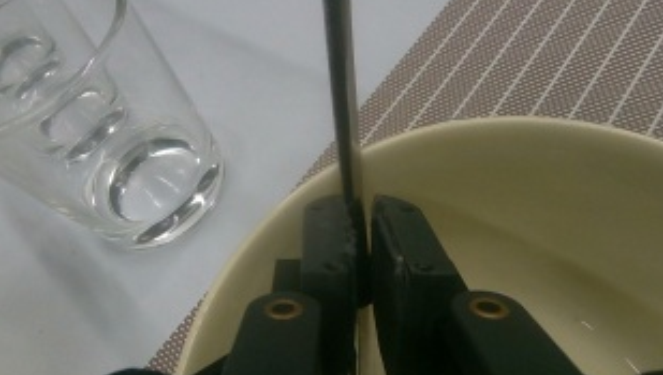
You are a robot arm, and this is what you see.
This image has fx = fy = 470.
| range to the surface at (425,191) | 10.0 cm. |
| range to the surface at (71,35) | 17.9 cm. |
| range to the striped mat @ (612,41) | 19.4 cm. |
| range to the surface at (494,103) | 19.2 cm. |
